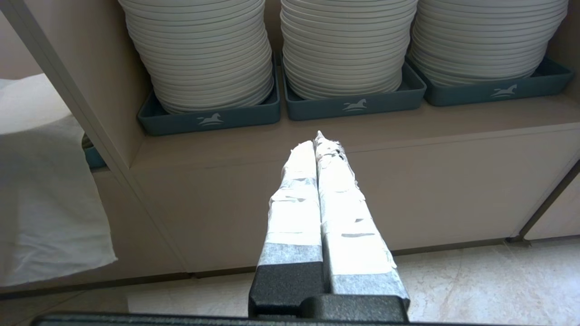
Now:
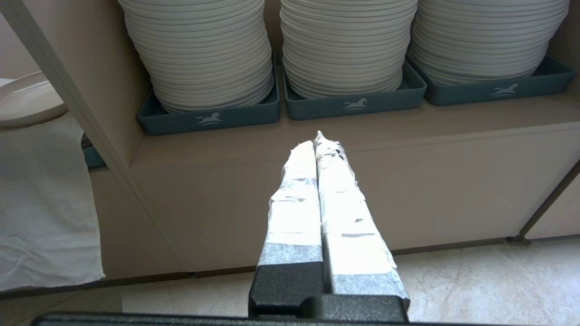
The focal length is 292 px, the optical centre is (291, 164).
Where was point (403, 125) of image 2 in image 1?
[403, 125]
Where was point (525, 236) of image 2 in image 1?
[525, 237]
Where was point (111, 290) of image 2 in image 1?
[111, 290]
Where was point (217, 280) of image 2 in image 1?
[217, 280]
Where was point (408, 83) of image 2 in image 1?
[408, 84]
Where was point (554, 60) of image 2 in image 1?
[553, 61]
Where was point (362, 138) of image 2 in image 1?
[362, 138]
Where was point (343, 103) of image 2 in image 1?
[343, 104]
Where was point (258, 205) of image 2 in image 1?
[258, 206]
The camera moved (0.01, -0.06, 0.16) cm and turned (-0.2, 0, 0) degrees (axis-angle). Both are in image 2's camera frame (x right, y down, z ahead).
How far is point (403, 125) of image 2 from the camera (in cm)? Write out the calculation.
In image 1: (403, 125)
Lens distortion: small
With the camera's turn undone = (403, 125) rotated by (0.2, 0, 0) degrees = (403, 124)
Disparity in y = 124 − 125 = -1 px, too small to triangulate
Depth by eye ≈ 50.8 cm
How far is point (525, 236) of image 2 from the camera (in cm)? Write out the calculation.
In image 1: (525, 237)
Lens distortion: small
With the camera's turn undone = (525, 237) rotated by (0.2, 0, 0) degrees = (525, 236)
Disparity in x = 525 − 525 = 0 px, too small to triangulate
Depth by eye ≈ 72.8 cm
